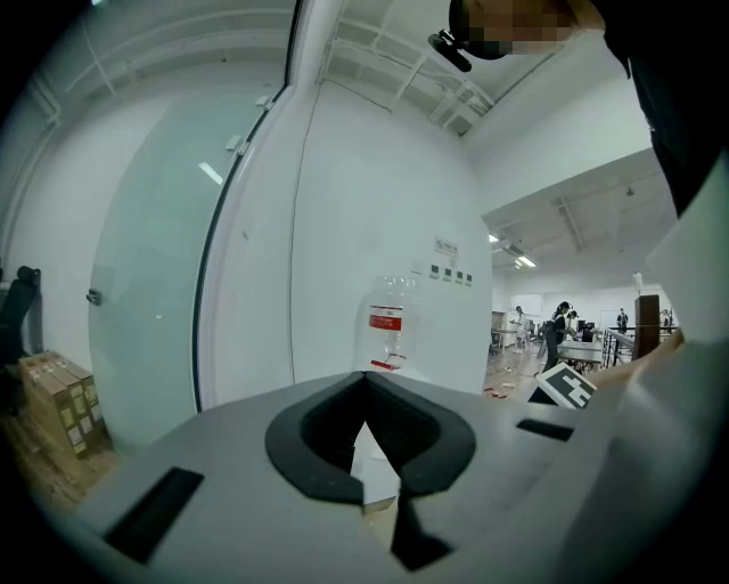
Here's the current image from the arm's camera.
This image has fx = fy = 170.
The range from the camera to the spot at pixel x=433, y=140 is 137.1 cm.
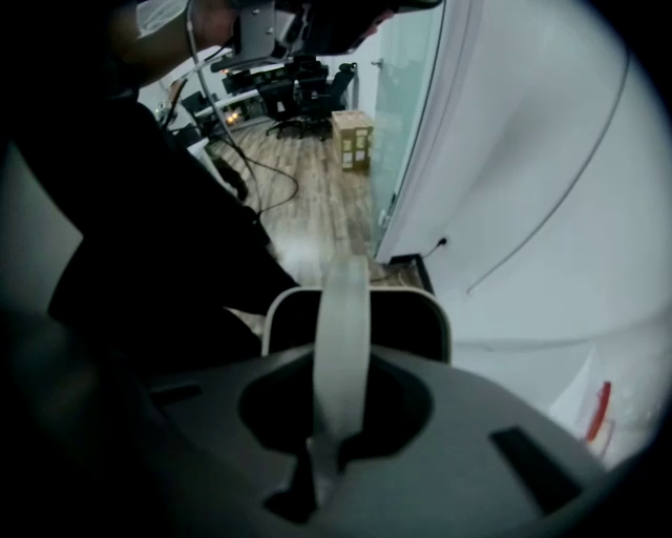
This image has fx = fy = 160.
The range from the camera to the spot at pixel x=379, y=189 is 89.5 cm.
